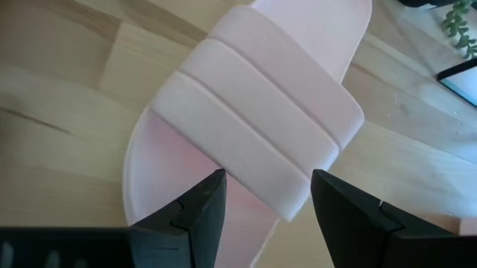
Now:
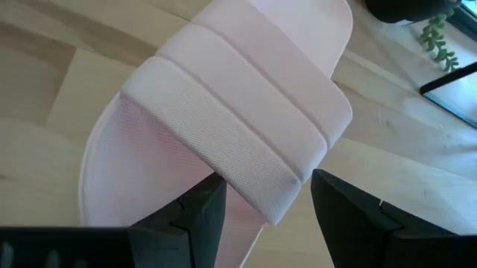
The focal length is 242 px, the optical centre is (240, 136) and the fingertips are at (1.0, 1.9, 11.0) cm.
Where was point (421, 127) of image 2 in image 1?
[435, 113]
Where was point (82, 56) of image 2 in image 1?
[127, 29]
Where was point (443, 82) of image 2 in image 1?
[460, 69]
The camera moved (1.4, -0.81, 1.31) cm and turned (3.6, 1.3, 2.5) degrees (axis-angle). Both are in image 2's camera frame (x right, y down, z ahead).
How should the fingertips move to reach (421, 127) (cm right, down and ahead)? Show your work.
Match in image 1: (435, 113)
Lens distortion: small
Without the rotation = (435, 113) rotated by (-3.6, -1.3, -2.5) degrees = (424, 120)
Disparity in y = 120 - 127 = -7 px, too small to triangulate
Estimated depth ~ 24.4 cm
Right of the camera ~ 18.5 cm
Down from the camera ~ -0.9 cm
Offset = (right, down, depth) - fingertips = (18.5, -0.9, 24.4) - (1.0, 1.9, 11.0) = (17.5, -2.8, 13.4) cm
Between the fingers? no
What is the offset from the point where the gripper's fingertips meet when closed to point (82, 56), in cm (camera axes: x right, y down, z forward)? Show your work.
Match in image 1: (127, 29)
Lens distortion: small
Without the rotation = (127, 29) rotated by (-3.6, -1.3, -2.5) degrees = (119, 51)
Disparity in x = 119 - 82 = 37 px
Pixels from centre = 119 - 240 = -121 px
Depth = (focal length * move right - pixels from centre * move ahead) / disparity = (242 * 1.4 - (-121) * 1.31) / 37 = (338.8 - (-158.51)) / 37 = 497.31 / 37 = 13.4 cm
Right of the camera ~ -8.9 cm
Down from the camera ~ -4.5 cm
Offset = (right, down, depth) - fingertips = (-8.9, -4.5, 13.4) - (1.0, 1.9, 11.0) = (-9.9, -6.4, 2.4) cm
Between the fingers? no
